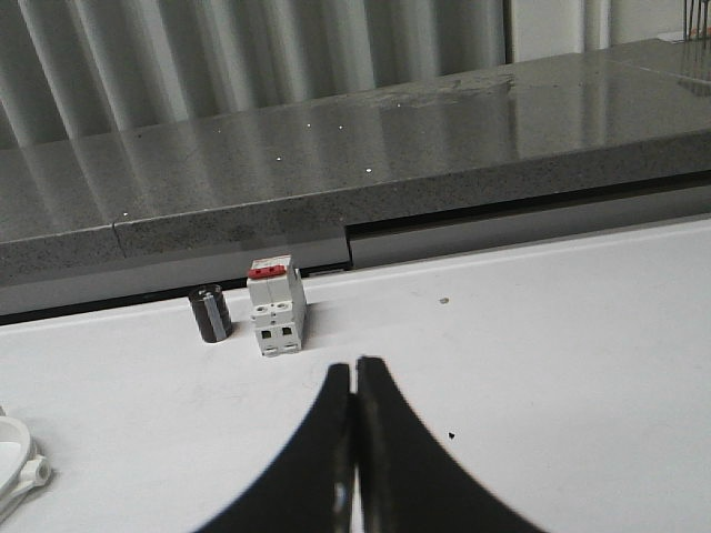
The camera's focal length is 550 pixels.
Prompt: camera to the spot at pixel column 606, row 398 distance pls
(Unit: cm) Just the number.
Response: 36.0

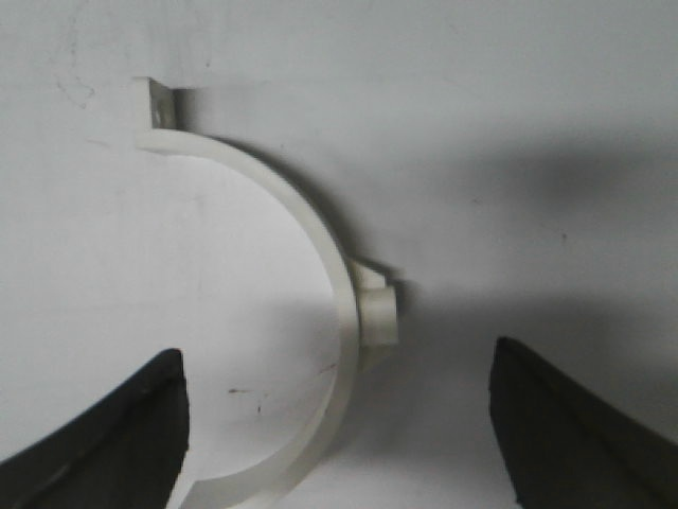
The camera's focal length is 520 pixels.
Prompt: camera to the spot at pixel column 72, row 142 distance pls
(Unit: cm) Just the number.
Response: 17.8

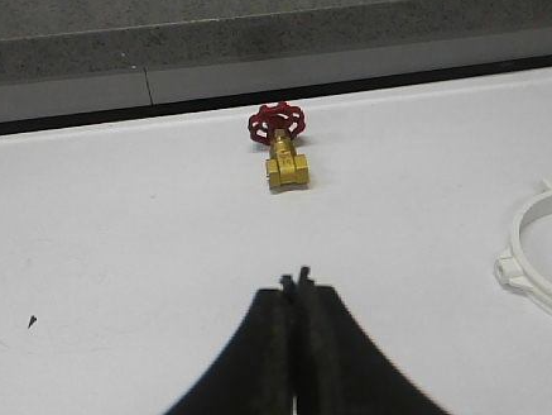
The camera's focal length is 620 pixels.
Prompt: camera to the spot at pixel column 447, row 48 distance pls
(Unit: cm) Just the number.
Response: 61.0

